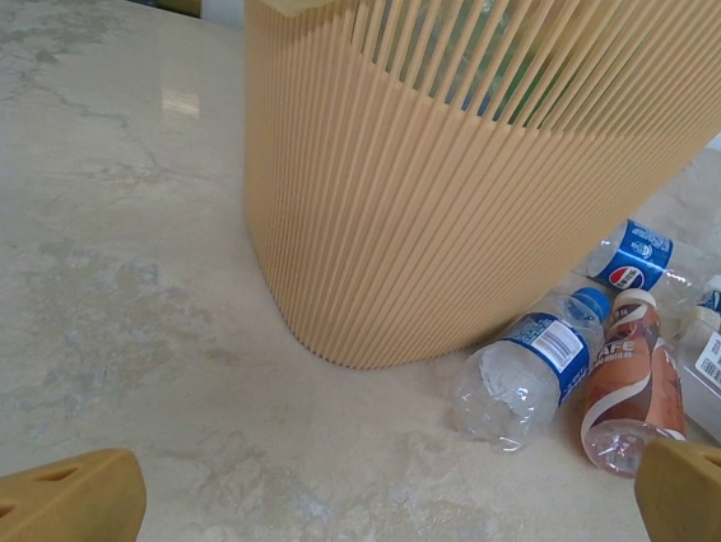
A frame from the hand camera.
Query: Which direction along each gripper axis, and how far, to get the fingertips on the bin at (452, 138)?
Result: It needs 1 inch right, 2 inches up and 4 inches forward.
